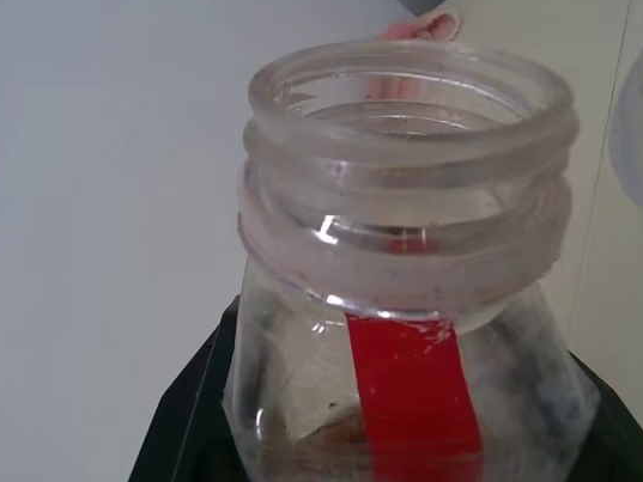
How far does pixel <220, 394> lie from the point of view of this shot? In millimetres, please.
68 mm
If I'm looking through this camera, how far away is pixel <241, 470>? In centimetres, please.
6.0 cm
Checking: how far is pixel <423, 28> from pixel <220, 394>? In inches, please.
29.0 in
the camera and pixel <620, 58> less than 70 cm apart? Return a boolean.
true
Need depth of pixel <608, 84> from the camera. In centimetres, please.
32.7 cm
